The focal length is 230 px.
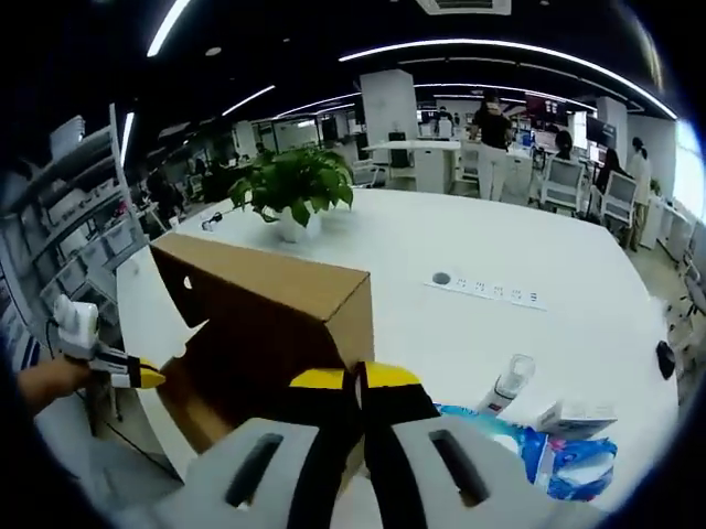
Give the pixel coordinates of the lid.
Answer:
(276, 320)

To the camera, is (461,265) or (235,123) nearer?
(461,265)

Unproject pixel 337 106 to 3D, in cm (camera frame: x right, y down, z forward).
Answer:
(-45.2, -397.6, 504.5)

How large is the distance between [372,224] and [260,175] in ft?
1.243

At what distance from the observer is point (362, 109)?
5.025m

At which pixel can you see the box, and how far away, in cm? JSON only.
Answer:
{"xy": [210, 408], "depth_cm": 25.7}

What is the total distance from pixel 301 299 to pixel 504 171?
2799mm

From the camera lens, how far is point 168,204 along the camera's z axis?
12.982ft

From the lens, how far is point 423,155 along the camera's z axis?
277.1 cm

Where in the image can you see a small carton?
(574, 417)

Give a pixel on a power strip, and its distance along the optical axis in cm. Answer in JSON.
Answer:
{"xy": [485, 290], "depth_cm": 41.8}

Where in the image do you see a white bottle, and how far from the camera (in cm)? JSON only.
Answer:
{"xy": [507, 386], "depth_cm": 16.7}

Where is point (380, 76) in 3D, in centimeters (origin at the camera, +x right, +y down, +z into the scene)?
(60.6, -437.1, 423.4)

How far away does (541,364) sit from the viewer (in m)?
0.250

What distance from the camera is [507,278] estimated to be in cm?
43.4

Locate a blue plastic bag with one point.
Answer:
[552,452]

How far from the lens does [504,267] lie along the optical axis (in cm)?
46.6

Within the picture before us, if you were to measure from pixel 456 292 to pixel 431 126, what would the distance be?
17.973ft

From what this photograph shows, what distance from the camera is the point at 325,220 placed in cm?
83.3

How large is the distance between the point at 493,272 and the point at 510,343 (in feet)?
0.652

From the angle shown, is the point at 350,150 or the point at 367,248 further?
the point at 350,150

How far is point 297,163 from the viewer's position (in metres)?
0.548
